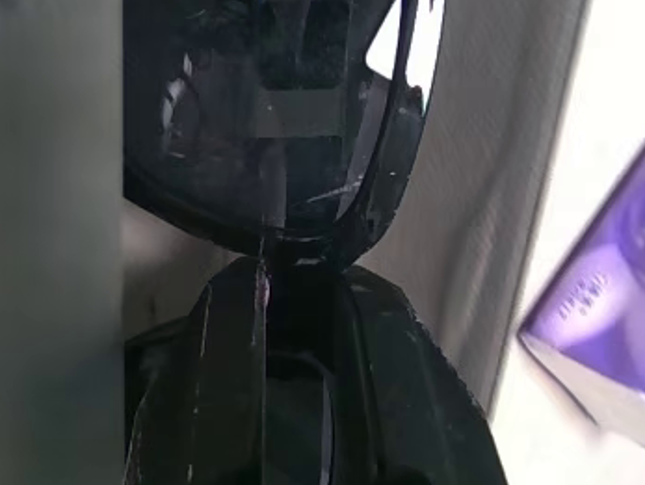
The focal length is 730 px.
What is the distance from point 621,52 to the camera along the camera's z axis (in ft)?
0.741

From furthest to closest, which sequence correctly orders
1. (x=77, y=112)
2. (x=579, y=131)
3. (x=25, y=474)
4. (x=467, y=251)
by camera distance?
(x=579, y=131) > (x=467, y=251) > (x=25, y=474) > (x=77, y=112)

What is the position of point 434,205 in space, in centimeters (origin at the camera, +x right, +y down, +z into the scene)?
(2.0, -0.7, 14.2)

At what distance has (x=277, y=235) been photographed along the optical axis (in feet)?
0.384

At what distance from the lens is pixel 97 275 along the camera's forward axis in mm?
108

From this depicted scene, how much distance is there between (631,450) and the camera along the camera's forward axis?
368 mm

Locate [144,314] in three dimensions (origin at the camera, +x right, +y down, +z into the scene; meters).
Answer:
(-0.036, 0.014, 0.143)

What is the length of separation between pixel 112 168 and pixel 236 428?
0.042m

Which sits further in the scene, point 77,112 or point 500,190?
point 500,190

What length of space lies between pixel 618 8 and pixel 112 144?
0.550 ft

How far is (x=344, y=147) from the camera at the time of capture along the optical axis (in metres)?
0.114

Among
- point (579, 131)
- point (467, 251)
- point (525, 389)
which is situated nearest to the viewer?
point (467, 251)

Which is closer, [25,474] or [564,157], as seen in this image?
[25,474]

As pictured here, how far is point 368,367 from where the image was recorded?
0.096 meters

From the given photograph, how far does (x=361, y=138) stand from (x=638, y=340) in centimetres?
14.5

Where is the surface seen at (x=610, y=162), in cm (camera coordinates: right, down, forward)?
(9.0, -2.6, 24.6)

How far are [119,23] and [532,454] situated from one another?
25.1 centimetres

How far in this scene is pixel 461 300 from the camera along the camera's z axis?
140 millimetres

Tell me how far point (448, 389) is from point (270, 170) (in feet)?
0.140

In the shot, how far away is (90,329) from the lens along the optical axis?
110mm

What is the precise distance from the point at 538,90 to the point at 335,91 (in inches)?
1.30

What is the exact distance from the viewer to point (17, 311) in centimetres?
10.5

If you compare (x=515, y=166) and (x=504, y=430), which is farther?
(x=504, y=430)
